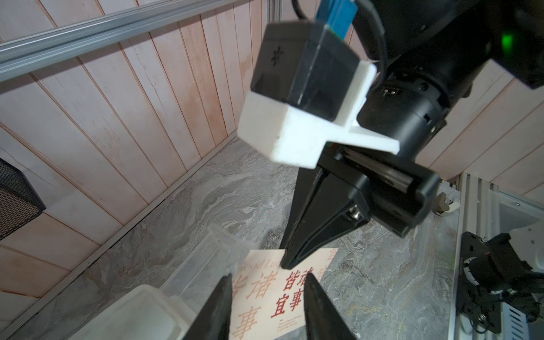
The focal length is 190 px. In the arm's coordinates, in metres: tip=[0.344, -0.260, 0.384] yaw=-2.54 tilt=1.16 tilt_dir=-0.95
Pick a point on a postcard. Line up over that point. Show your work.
Postcard: pixel (262, 297)
Where the gripper would land: (269, 299)
Gap right in the picture ~ -0.004 m
Gap up in the picture ~ 0.001 m
Picture right, in the arm's axes = (cos(yaw), sin(yaw)) = (cos(-2.54), sin(-2.54)) = (-0.824, -0.566)
Picture up, in the arm's axes = (-sin(yaw), cos(yaw)) = (0.566, -0.824)
Move = gap right * picture right + gap up * picture up = -0.004 * (-0.824, -0.566) + 0.001 * (0.566, -0.824) = (0.004, 0.001) m
New position = tip + move = (0.344, -0.260) + (0.004, 0.001) = (0.348, -0.259) m
Length of the move = sqrt(0.004**2 + 0.001**2) = 0.004 m
Already lined up (within 0.02 m)? 0.004 < 0.02, so yes
